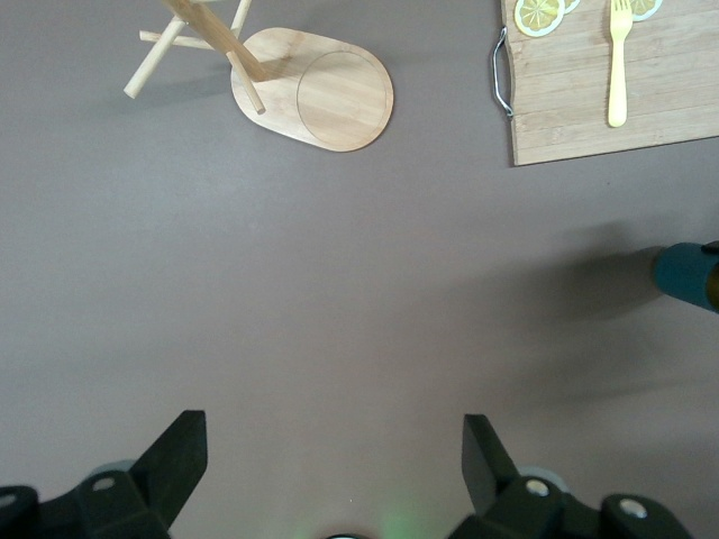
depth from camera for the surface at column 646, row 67 approximately 553mm
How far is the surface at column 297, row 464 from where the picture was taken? approximately 691mm
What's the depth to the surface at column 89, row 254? approximately 633mm
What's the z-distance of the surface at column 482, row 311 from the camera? approximately 636mm
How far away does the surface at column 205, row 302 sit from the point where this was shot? approximately 643mm
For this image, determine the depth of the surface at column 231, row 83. approximately 579mm
